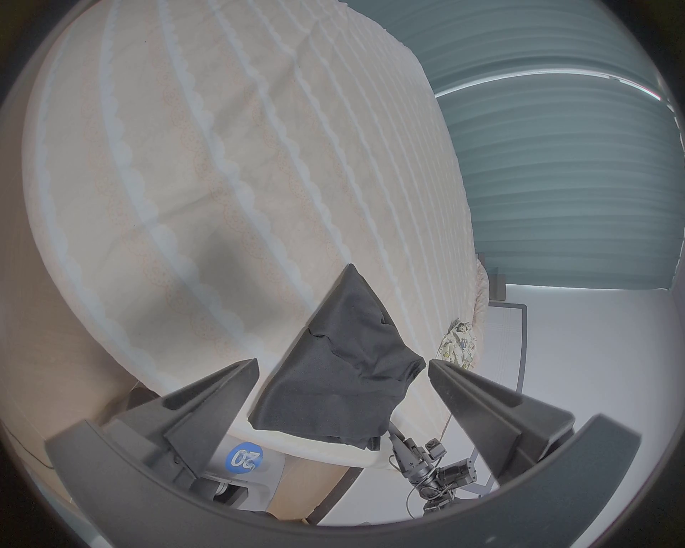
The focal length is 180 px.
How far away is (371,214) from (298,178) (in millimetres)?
133

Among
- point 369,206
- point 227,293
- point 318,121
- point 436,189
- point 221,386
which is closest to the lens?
point 221,386

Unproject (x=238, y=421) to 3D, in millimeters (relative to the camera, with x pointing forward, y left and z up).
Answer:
(139, 103, -147)

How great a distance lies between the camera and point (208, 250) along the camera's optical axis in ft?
0.42

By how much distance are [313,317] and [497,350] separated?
1.59 meters

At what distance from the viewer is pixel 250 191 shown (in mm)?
151

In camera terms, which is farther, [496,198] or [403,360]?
[496,198]

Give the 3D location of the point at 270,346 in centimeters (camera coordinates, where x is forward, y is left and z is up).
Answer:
(16.8, 7.0, -7.1)

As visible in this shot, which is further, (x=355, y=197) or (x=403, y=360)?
(x=403, y=360)

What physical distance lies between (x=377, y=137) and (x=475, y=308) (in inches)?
48.66

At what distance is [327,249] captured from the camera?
0.719 feet

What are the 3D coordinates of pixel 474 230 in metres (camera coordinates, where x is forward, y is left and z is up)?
(1.431, -1.195, 0.398)

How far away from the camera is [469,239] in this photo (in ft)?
3.28

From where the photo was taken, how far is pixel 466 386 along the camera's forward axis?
0.195 feet

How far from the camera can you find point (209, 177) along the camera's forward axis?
0.12m

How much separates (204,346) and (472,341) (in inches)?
34.14

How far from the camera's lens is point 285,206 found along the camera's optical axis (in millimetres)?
178

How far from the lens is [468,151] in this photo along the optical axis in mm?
1056

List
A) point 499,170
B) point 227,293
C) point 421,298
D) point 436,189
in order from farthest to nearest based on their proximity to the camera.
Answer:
point 499,170, point 436,189, point 421,298, point 227,293

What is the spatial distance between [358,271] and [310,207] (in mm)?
111

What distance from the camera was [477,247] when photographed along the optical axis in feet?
4.97

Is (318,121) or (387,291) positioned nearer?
(318,121)

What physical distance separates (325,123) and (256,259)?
0.20m
